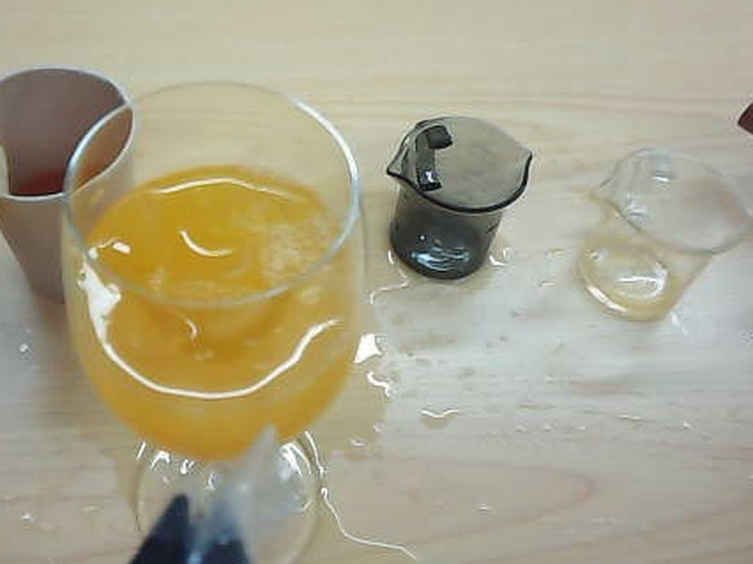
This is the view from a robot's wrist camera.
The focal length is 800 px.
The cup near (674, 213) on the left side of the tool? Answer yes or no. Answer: no
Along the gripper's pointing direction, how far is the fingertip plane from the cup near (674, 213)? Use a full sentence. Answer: The cup near (674, 213) lies ahead of the gripper tips, along the gripper axis, by 31.2 cm.
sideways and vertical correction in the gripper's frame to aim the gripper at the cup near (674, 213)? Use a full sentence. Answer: Aligning the claw with the cup near (674, 213) in the end effector's frame takes 21.9 cm to the right and 13.2 cm down.
